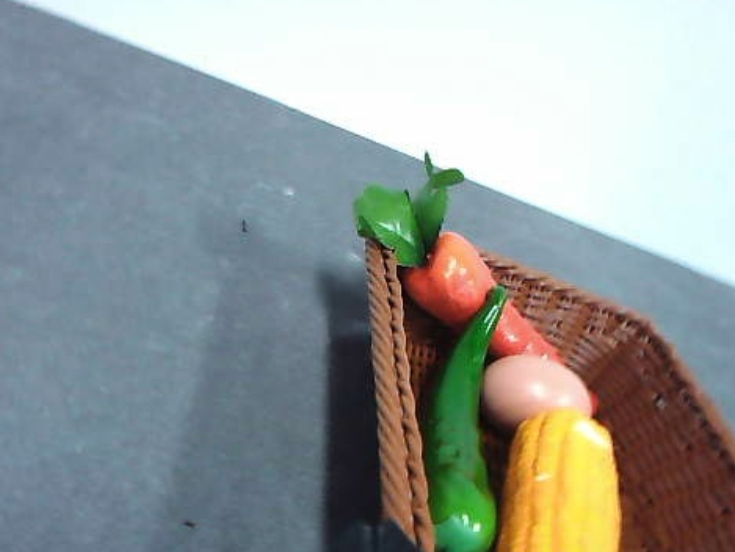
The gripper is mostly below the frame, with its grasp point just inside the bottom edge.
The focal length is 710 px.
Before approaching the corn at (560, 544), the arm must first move 6.4 centimetres to the right and 7.5 centimetres down.
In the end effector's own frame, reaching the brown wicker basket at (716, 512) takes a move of 16.0 centimetres to the right, 11.0 centimetres down and 18.7 centimetres forward.
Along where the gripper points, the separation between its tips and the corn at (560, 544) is 10.9 centimetres.
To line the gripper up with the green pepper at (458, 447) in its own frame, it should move 3.4 centimetres to the right and 6.4 centimetres down.
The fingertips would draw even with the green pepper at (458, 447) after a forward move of 16.3 centimetres.
